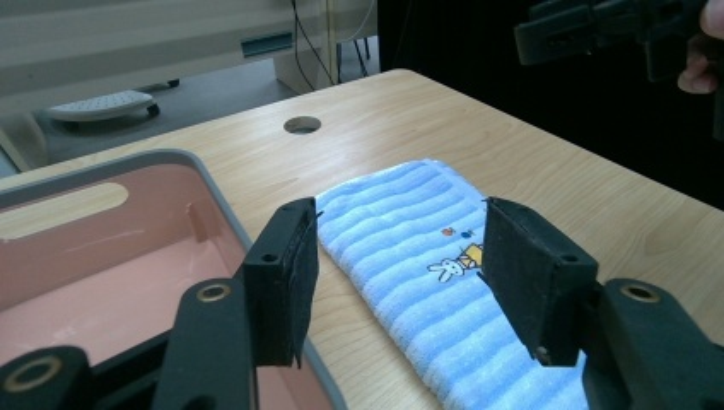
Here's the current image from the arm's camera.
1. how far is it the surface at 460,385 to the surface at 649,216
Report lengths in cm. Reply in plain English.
Roughly 27.7 cm in a straight line.
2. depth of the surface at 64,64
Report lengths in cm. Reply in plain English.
108.8 cm or so.
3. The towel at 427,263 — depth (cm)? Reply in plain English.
Estimated at 28.5 cm.
